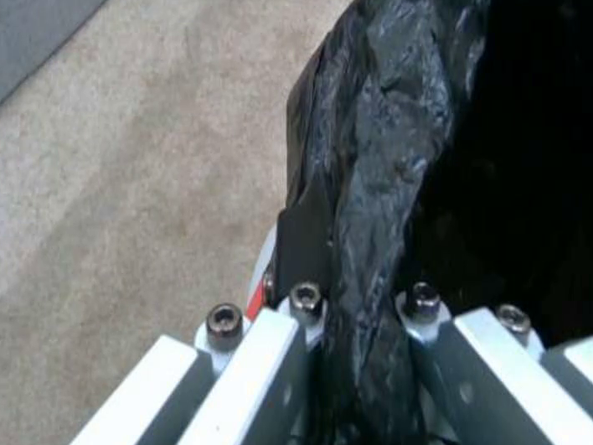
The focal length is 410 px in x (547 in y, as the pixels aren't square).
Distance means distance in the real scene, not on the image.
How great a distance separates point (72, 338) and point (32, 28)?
296 mm

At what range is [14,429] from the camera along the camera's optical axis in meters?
0.347

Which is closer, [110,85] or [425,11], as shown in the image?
[425,11]

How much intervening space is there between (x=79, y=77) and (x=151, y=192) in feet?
0.560

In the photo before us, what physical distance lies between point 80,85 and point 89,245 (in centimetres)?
18.4

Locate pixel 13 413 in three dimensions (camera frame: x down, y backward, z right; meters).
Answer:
(0.122, -0.352, -0.241)

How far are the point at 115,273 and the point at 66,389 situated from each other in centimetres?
9.1

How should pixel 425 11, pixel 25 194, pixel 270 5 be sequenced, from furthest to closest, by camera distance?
pixel 270 5, pixel 25 194, pixel 425 11

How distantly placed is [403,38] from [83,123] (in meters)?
0.482

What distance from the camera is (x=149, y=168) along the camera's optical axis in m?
0.480

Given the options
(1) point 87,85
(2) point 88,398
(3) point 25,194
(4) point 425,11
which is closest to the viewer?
(4) point 425,11

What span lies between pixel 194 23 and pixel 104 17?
0.126 m

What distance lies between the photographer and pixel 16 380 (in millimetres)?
363

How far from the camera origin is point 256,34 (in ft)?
2.018

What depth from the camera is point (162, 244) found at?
0.442 meters

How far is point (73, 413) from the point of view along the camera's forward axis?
14.15 inches

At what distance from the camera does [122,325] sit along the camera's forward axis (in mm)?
398

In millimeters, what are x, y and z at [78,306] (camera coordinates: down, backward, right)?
(61, -399, -212)

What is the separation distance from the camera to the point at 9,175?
446mm

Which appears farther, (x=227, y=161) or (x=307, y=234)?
(x=227, y=161)

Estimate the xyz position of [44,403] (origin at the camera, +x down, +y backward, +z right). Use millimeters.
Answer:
(118, -359, -219)

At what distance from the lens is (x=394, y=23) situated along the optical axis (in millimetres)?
109
